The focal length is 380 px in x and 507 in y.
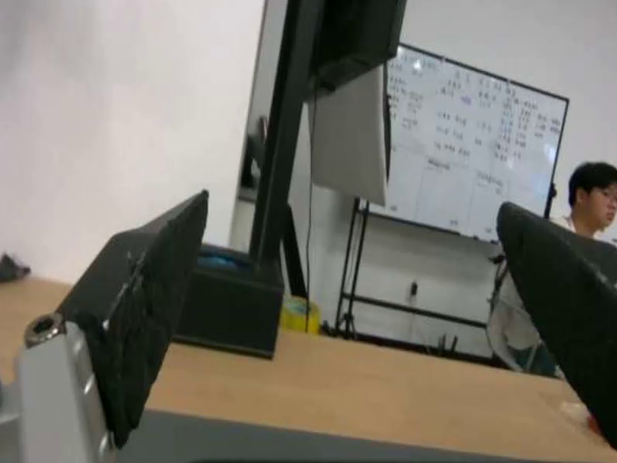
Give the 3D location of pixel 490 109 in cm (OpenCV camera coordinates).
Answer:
(142.1, -71.6, 284.6)

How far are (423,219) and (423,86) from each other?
2.498 ft

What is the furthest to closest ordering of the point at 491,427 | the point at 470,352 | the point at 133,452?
the point at 470,352 → the point at 491,427 → the point at 133,452

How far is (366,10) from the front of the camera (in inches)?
25.95

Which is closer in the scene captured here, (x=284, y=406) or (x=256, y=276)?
(x=284, y=406)

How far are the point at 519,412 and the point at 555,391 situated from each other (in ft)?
0.654

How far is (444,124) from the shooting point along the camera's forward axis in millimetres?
2818

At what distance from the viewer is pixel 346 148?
1.848 metres

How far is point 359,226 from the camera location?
2.941m

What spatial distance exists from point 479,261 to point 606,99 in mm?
1470

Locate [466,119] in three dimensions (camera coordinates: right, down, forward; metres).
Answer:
(1.224, -0.652, 2.835)

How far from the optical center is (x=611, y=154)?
3.105m

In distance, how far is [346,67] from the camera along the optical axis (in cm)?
77.1

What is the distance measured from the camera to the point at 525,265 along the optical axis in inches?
4.31

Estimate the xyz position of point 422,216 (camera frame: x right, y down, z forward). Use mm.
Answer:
(902, -93, 2937)

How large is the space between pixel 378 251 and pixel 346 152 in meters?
1.328

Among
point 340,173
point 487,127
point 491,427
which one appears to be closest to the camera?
point 491,427

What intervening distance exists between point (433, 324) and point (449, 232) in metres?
0.629

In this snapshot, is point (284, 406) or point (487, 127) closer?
point (284, 406)

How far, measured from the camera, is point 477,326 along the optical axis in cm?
319.6

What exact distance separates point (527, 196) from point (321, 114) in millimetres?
2080

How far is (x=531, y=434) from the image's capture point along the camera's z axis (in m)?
0.588

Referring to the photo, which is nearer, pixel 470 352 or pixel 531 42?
pixel 531 42
